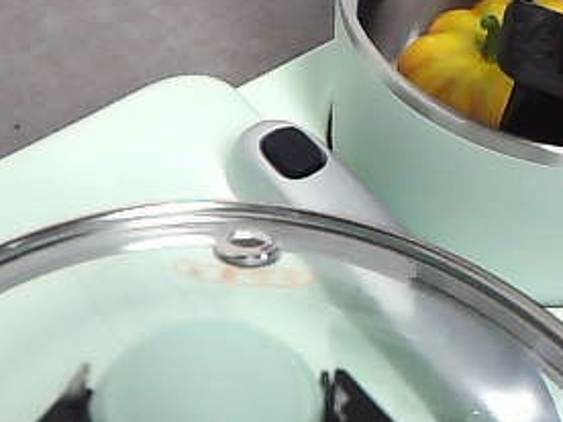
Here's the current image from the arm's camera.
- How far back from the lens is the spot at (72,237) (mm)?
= 182
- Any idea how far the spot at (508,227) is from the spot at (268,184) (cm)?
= 8.1
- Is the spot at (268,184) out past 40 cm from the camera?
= No.
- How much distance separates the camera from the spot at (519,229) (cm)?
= 31.1
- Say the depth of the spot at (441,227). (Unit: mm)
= 329
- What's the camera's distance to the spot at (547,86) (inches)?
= 11.5
